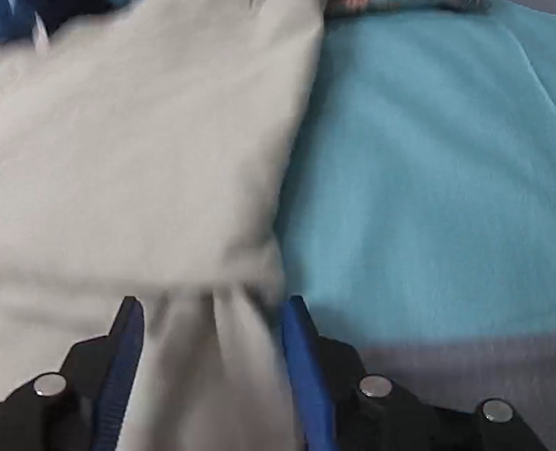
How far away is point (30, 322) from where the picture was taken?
0.436 feet

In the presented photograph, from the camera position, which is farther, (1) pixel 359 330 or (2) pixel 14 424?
(1) pixel 359 330

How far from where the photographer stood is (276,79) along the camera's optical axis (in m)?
0.172

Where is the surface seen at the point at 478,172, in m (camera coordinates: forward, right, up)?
(0.152, 0.080, 0.019)

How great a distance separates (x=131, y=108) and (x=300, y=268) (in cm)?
10.8

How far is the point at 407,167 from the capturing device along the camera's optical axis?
0.158 meters

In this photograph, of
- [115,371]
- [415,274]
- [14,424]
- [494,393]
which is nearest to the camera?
[14,424]

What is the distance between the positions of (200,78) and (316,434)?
6.20 inches

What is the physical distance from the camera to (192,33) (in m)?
0.198

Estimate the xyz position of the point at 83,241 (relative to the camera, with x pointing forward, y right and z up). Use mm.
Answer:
(146, -73, -7)

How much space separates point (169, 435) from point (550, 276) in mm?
133

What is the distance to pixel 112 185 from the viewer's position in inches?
6.22

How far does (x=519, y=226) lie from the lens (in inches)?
5.36

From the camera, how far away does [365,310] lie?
0.128 m

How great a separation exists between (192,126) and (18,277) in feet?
0.312

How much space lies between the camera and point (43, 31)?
268mm

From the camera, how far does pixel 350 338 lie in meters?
0.124

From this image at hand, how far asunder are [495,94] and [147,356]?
0.185 metres

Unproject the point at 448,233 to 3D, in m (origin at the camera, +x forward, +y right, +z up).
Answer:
(0.139, 0.060, -0.004)

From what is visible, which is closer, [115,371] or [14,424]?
[14,424]

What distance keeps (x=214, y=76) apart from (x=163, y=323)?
11.3 centimetres

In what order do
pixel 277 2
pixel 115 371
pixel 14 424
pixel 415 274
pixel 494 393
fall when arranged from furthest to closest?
pixel 277 2
pixel 415 274
pixel 494 393
pixel 115 371
pixel 14 424

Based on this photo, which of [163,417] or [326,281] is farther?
[326,281]
